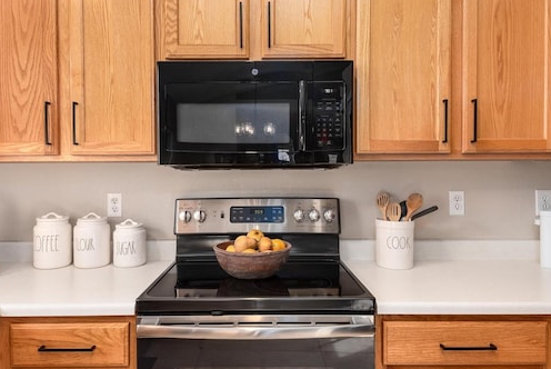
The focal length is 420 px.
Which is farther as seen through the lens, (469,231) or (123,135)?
(469,231)

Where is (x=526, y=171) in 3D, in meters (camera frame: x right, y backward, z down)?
(1.20, -2.05, -0.06)

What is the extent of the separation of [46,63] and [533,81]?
194 centimetres

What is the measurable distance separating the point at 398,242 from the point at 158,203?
1118mm

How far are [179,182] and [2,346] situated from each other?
0.95m

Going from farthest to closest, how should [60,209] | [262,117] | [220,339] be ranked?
[60,209], [262,117], [220,339]

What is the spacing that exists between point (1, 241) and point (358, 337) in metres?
1.70

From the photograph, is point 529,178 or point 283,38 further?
point 529,178

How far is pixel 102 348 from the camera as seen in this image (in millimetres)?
1353

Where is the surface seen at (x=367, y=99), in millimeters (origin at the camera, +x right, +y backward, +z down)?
(365, -1678, -341)

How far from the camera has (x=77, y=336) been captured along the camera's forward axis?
1346 mm

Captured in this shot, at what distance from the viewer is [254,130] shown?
64.0 inches

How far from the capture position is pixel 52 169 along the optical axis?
1975 mm

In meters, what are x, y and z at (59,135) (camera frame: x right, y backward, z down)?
(-0.87, -1.66, -0.20)

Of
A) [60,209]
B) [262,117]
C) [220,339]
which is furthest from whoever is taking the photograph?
[60,209]

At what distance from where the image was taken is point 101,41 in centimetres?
164

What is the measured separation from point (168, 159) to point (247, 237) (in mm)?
431

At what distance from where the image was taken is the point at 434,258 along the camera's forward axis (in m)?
2.03

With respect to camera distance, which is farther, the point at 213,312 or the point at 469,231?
the point at 469,231

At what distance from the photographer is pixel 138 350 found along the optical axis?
135cm

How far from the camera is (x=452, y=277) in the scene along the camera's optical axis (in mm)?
1696

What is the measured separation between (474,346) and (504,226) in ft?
2.88

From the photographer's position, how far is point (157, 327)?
1.35 meters
